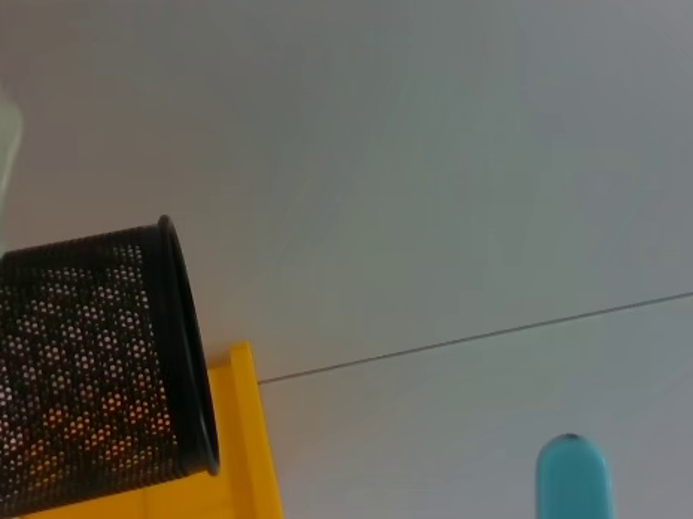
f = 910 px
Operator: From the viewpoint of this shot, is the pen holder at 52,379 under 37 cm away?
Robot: Yes.
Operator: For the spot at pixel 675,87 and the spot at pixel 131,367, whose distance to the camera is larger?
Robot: The spot at pixel 675,87.
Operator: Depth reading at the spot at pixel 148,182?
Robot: Approx. 41.1 cm.
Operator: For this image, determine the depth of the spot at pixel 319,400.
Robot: Approx. 53.8 cm.
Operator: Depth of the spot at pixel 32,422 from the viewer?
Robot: Approx. 25.0 cm.
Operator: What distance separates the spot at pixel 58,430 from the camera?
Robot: Approx. 25.1 cm.
